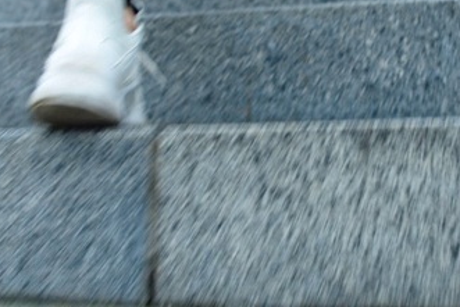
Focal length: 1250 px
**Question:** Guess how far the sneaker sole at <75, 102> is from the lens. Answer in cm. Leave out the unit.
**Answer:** 108

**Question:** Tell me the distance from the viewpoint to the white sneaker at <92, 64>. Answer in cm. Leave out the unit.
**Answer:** 109

